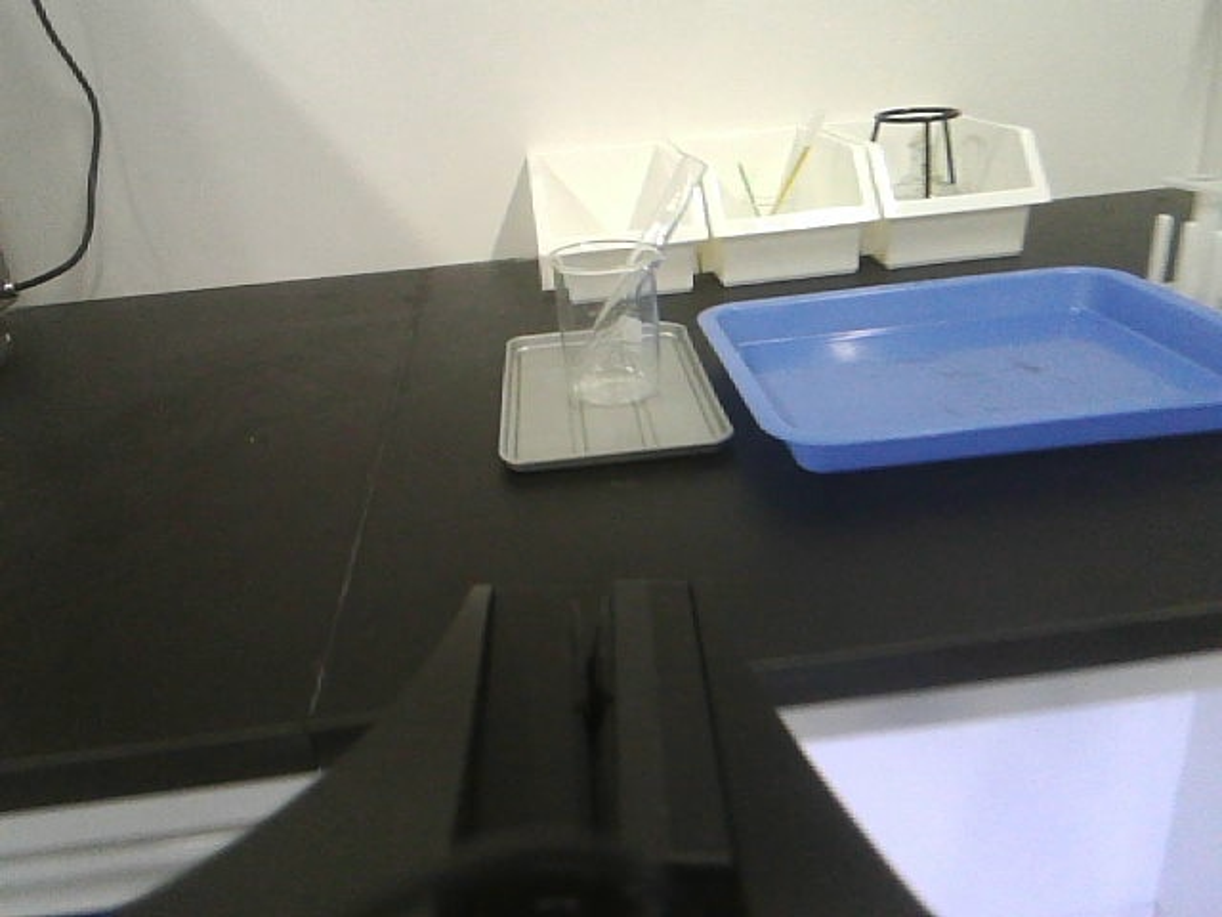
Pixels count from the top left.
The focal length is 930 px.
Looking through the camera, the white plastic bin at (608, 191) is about 1048mm away.
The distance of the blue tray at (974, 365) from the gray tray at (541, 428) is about 306mm.
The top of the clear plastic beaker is 98mm above the table.
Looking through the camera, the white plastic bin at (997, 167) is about 925mm away.
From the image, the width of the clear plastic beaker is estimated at 68mm.
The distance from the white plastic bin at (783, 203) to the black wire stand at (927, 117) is 178mm.
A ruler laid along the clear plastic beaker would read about 113mm.
